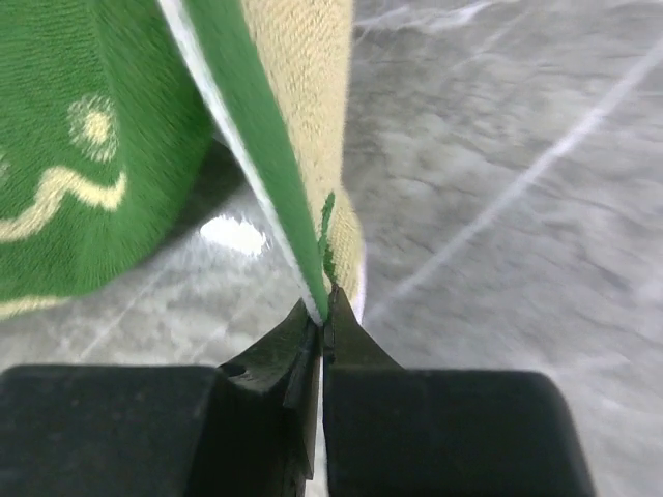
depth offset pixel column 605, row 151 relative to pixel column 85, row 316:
-3 centimeters
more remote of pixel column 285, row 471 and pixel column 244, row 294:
Pixel column 244, row 294
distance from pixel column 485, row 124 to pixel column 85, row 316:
18 centimeters
